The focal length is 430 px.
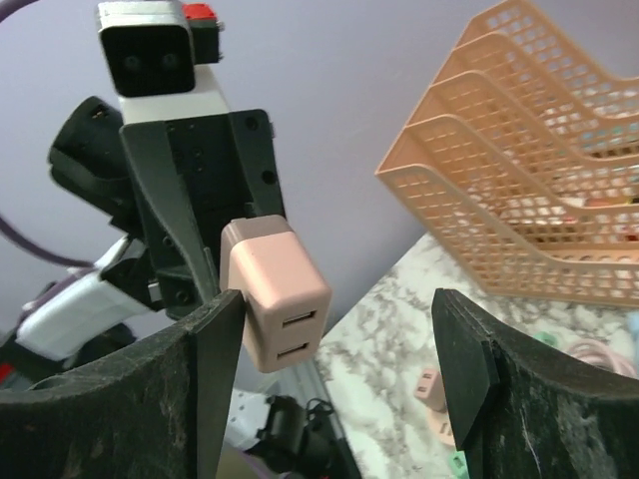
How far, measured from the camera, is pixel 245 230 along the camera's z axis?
0.16 meters

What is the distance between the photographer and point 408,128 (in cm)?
54.6

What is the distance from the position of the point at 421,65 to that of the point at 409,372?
540 millimetres

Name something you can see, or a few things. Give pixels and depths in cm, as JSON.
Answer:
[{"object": "plug", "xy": [274, 289], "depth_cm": 14.2}]

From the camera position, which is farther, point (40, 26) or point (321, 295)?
point (40, 26)

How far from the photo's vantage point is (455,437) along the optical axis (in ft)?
0.38

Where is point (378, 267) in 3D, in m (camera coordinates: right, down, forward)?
(0.126, 0.060, 0.901)

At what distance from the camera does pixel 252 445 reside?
0.58 m

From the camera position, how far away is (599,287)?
1.554ft

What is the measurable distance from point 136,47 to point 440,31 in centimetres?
68.6

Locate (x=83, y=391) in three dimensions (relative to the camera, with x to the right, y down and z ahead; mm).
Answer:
(-35, 23, 67)

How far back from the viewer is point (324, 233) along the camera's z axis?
0.85m

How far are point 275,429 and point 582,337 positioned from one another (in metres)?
0.41

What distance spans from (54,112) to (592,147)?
0.79 metres

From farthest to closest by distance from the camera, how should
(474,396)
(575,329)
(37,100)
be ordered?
1. (37,100)
2. (575,329)
3. (474,396)

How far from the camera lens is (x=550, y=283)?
1.727 feet

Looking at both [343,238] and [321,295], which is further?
[343,238]

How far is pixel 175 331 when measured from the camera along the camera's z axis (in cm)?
10.5
